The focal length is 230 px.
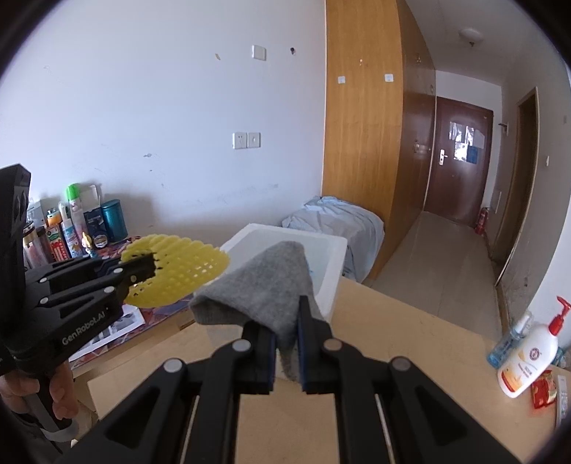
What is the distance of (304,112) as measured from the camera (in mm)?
1346

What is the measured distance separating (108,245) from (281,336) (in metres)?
0.831

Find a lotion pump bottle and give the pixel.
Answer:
[531, 354]

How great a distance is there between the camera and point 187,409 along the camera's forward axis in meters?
0.050

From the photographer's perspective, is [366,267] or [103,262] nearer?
[103,262]

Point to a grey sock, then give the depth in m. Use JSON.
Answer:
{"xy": [263, 284], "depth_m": 0.109}

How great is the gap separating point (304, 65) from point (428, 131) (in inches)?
75.51

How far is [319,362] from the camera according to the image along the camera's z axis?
67 mm

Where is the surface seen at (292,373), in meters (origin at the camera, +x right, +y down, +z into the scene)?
(0.004, 0.079, 0.108)

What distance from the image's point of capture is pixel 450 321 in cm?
120.9

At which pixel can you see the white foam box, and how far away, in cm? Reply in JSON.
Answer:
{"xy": [333, 280], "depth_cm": 25.0}

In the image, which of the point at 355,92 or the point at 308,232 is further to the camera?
the point at 355,92

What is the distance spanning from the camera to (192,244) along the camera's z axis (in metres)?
0.152

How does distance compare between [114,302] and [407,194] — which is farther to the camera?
[407,194]

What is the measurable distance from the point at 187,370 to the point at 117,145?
2.996 feet

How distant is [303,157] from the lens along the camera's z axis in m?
1.475

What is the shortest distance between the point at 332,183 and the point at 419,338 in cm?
148.3

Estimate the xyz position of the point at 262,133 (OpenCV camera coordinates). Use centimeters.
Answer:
(-12.5, -54.8, 116.0)

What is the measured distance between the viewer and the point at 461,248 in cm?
219.0

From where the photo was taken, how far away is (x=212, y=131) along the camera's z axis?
933 mm

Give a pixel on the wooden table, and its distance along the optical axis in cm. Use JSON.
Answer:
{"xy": [423, 349], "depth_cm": 30.9}

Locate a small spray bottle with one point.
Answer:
(509,339)
